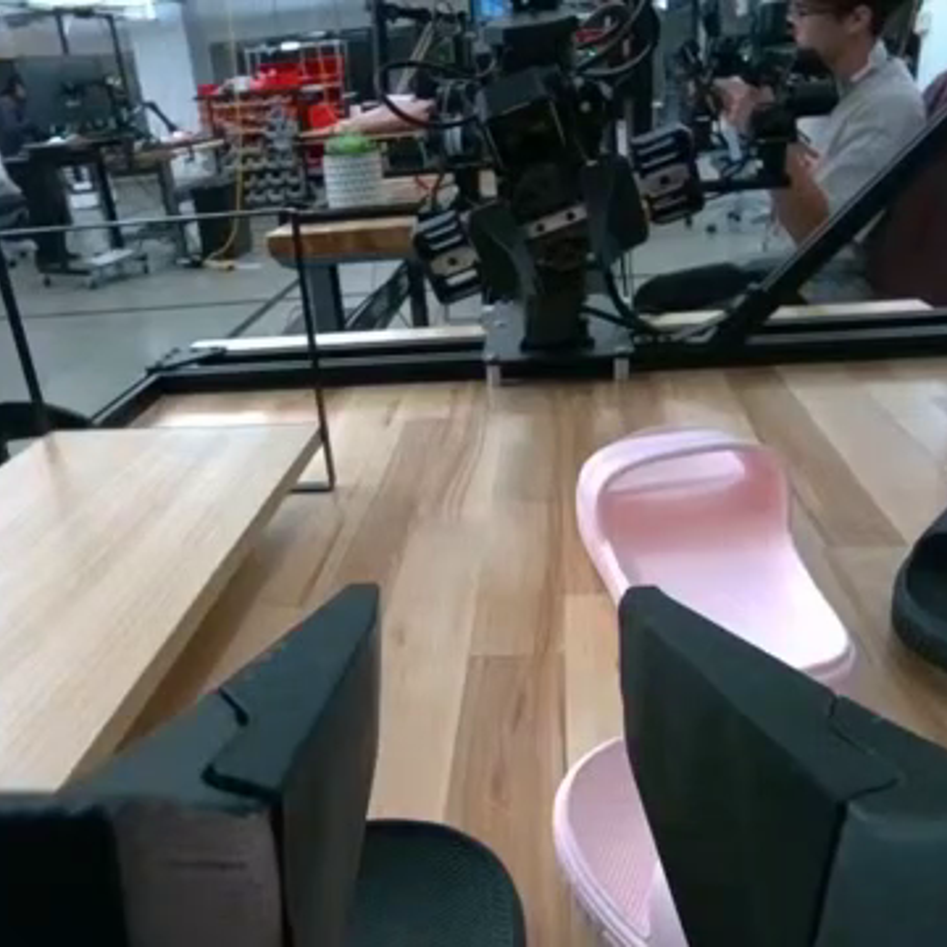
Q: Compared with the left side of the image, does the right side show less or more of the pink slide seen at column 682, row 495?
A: more
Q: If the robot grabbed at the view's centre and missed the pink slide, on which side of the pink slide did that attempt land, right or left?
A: left
